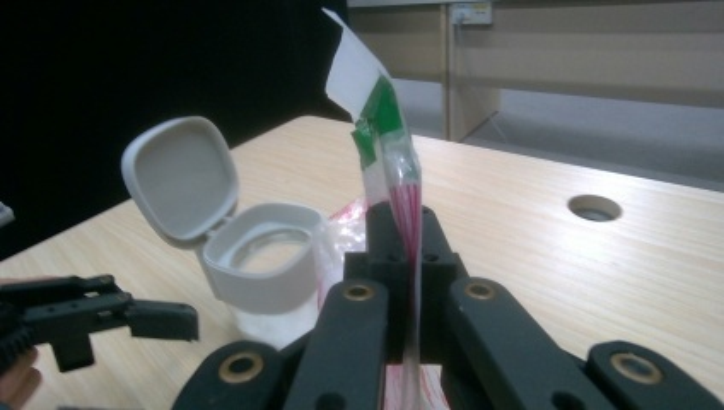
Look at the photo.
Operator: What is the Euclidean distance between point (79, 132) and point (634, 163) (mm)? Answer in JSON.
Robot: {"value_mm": 1915}
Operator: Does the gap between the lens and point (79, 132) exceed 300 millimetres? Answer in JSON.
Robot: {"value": true}
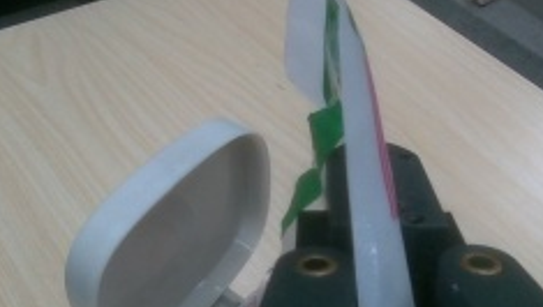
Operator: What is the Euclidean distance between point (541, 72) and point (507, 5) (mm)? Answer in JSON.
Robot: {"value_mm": 355}
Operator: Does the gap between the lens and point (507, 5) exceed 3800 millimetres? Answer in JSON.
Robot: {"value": false}
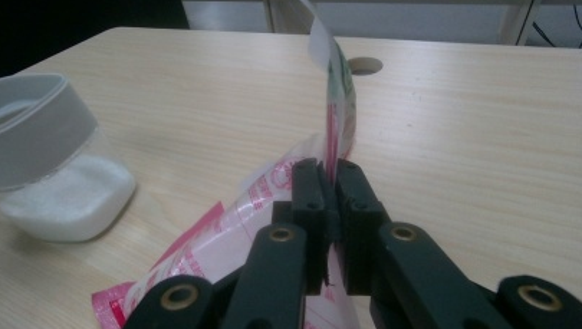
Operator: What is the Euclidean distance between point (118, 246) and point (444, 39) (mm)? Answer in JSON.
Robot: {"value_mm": 2018}
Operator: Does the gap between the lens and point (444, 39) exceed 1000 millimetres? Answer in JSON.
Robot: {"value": true}
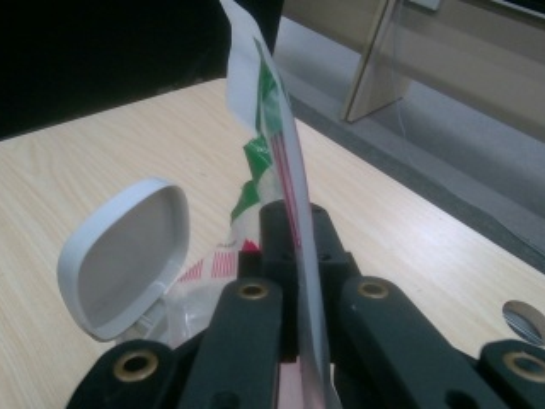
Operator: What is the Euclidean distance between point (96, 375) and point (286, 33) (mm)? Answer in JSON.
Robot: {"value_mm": 2792}
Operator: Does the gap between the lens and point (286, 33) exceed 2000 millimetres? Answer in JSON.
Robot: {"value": true}
